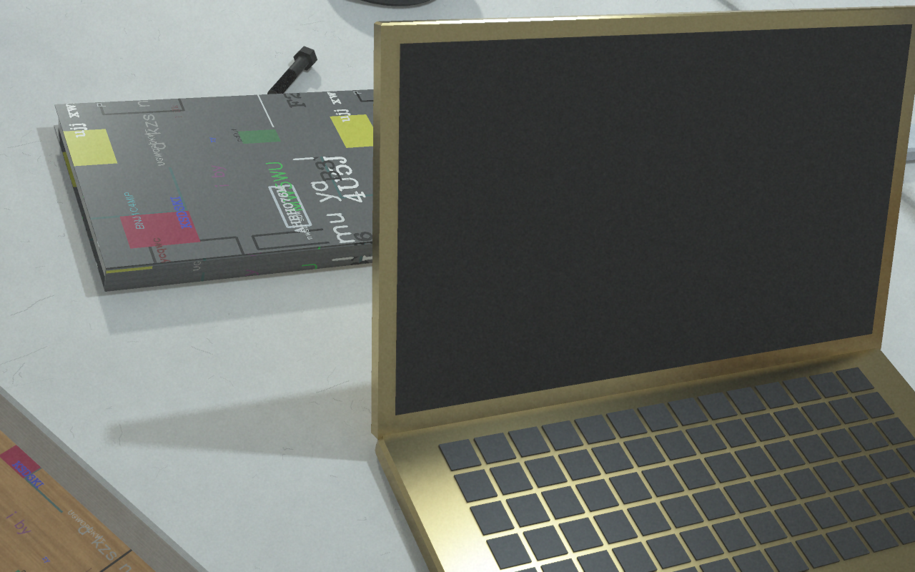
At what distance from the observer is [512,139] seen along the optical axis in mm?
614

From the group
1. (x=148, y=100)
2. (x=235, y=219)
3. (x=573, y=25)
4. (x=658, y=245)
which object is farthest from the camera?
(x=148, y=100)

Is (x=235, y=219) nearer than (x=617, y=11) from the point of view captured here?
Yes

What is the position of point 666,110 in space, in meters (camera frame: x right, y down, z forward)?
(0.103, -0.086, 0.648)

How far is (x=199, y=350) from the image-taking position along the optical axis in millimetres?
658

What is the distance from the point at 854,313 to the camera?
29.39 inches

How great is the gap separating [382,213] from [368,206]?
0.153 meters

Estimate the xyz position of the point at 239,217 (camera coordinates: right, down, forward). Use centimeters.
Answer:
(-11.8, -3.7, 71.5)

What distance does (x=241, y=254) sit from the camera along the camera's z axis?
0.694 metres

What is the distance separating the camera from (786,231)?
706 mm

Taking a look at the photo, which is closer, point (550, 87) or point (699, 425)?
point (550, 87)

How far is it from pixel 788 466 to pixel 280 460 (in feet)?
0.849

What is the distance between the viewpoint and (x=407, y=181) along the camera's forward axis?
0.595 metres

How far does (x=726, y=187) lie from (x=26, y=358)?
0.358m

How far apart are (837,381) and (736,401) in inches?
2.76

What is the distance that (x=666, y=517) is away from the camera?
0.632 m

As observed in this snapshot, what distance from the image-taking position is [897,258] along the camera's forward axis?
85.6cm
